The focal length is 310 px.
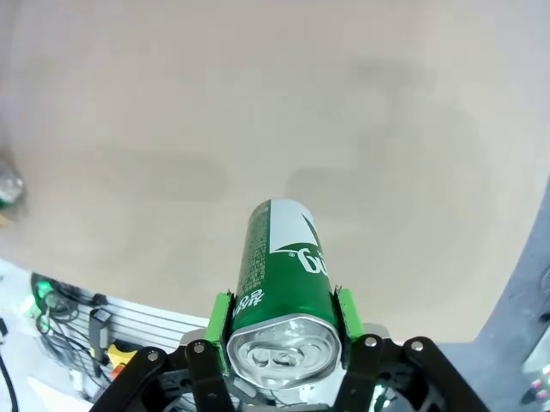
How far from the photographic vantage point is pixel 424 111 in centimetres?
26.6

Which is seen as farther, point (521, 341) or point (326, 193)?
point (521, 341)

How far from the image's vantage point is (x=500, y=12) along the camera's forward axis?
8.27 inches

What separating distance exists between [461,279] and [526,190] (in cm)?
13.2

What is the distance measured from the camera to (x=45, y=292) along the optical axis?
0.600 metres

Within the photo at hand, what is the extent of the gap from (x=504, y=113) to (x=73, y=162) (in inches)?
19.59

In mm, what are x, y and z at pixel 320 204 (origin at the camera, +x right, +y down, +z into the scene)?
(44, -8, 316)

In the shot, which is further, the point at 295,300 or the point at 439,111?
the point at 439,111

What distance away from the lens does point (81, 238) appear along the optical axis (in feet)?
1.239

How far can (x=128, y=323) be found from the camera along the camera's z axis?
2.099ft

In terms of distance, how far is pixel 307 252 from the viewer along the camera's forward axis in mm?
152

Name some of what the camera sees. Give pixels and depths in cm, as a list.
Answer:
- green can (279,258): 14.5 cm

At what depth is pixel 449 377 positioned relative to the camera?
0.087 m

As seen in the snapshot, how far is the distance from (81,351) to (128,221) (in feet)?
2.096

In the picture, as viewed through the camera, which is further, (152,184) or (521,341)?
(521,341)

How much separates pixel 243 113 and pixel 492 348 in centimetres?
185.5

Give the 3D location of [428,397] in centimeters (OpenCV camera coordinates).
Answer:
(5.3, 6.5, 8.7)

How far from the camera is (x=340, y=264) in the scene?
340 millimetres
